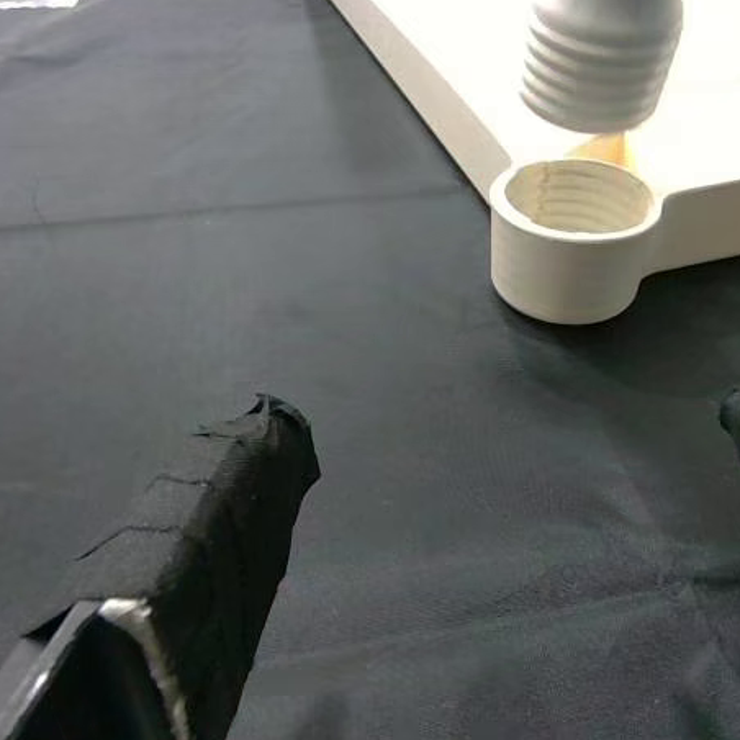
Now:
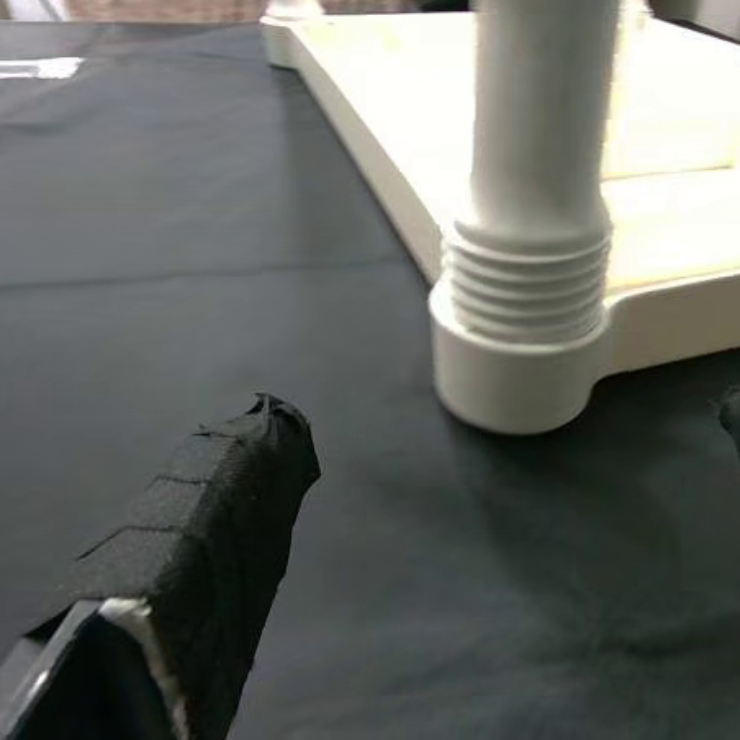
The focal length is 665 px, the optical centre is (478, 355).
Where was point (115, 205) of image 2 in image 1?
[136, 138]
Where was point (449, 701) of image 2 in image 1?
[517, 631]
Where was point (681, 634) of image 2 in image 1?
out of view
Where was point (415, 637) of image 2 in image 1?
[478, 569]
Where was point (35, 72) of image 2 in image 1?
[38, 1]
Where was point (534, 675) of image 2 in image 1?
[601, 605]
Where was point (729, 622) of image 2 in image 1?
out of view
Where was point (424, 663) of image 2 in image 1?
[489, 594]
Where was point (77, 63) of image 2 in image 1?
out of view
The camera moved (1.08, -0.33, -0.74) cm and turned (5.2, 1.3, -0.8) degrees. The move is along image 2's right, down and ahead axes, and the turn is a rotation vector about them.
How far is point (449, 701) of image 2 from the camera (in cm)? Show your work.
Same point in image 1: (517, 631)
Lens distortion: small
With the camera's turn undone = (517, 631) rotated by (-5.2, -1.3, 0.8) degrees = (499, 705)
Disparity in x = 499 − 449 = 50 px
Pixels from centre = 499 − 478 = 21 px
Depth = (focal length × move right − pixels from centre × move ahead) ÷ disparity = (665 × 1.08 − 21 × (-0.74)) ÷ 50 = (718.2 − (-15.54)) ÷ 50 = 733.74 ÷ 50 = 14.7 cm
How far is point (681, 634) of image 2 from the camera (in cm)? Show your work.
Same point in image 1: out of view, so can't triangulate
Estimated depth ≈ 16.3 cm
